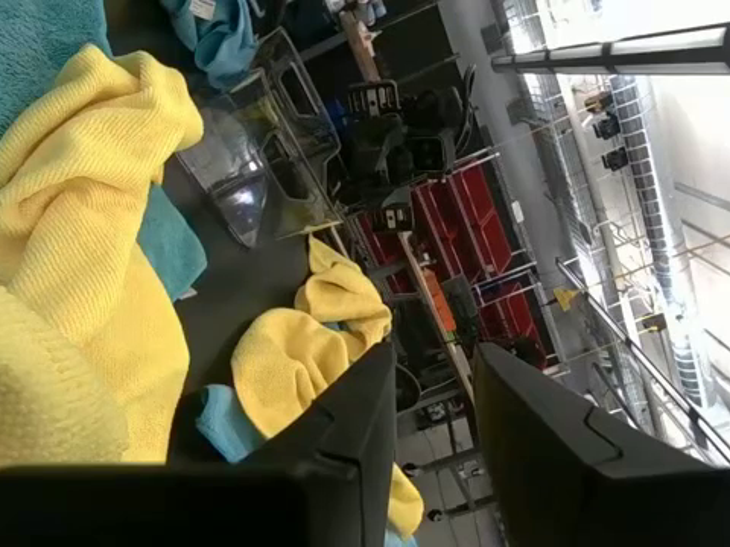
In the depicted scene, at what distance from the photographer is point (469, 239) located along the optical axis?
474.5 cm

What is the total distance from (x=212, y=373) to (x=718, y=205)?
14.723 ft

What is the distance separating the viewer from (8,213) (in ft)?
0.728

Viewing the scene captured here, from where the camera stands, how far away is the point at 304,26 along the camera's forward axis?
2.703 m

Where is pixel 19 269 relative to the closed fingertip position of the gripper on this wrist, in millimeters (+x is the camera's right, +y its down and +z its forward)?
(-160, -21, 102)

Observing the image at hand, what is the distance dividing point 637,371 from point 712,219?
1514 millimetres

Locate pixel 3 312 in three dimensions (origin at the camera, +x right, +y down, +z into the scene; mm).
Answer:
(-87, 9, 122)

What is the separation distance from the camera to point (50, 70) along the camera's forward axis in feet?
0.969

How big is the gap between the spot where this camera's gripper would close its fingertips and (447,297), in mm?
3677

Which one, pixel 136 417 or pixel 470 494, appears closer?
pixel 136 417

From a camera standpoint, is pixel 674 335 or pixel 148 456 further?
pixel 674 335

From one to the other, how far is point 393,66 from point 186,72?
11.042 feet

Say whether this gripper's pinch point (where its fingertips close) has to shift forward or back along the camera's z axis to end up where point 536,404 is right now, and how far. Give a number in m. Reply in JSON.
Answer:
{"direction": "back", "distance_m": 0.035}

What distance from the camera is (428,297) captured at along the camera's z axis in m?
3.414

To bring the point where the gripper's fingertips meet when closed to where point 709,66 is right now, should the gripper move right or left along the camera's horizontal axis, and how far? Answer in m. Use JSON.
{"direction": "right", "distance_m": 1.563}

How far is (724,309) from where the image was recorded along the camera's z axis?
3.943 meters

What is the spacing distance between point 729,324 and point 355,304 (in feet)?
14.719

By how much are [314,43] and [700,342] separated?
12.782 feet

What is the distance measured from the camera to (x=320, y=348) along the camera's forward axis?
19.32 inches

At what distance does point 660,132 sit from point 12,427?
15.305ft

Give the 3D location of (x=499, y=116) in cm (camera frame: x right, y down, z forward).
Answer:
(125.2, -146.1, 451.4)

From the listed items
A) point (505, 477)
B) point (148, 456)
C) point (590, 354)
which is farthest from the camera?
point (590, 354)

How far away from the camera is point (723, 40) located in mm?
2031

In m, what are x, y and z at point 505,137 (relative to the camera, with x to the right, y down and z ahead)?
(1.320, -1.275, 4.555)

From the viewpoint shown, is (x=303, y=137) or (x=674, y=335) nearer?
(x=303, y=137)

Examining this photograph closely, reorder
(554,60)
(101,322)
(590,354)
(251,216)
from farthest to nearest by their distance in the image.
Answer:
(590,354) → (554,60) → (251,216) → (101,322)

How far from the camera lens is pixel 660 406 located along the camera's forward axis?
435.8 centimetres
